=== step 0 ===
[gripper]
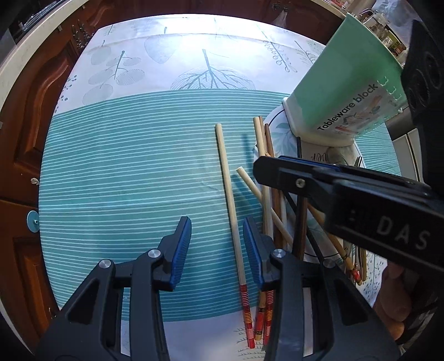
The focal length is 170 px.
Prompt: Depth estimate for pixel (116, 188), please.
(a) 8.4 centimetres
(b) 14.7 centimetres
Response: b

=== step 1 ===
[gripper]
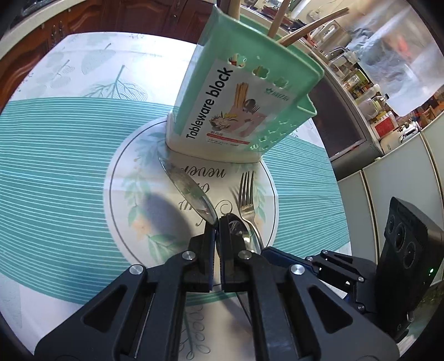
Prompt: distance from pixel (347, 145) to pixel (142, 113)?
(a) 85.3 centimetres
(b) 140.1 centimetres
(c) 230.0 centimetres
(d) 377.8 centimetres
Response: a

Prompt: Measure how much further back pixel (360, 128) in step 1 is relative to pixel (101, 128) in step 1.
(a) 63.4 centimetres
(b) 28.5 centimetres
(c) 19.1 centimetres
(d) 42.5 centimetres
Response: d

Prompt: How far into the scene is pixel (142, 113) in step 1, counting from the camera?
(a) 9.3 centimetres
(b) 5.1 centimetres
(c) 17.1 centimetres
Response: c

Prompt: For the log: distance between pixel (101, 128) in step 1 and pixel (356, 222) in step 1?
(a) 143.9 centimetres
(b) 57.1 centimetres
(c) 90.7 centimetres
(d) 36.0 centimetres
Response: c

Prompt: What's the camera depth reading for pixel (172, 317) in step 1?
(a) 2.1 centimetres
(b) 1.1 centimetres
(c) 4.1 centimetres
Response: c

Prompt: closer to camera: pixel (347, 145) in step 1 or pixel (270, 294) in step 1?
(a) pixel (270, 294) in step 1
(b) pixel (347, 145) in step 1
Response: a

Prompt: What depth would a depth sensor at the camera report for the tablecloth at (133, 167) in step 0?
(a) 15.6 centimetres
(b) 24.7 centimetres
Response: a

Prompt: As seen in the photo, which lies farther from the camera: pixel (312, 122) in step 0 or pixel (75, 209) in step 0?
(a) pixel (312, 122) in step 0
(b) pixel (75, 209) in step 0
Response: a

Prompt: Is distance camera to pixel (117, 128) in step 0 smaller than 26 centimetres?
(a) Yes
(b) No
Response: a

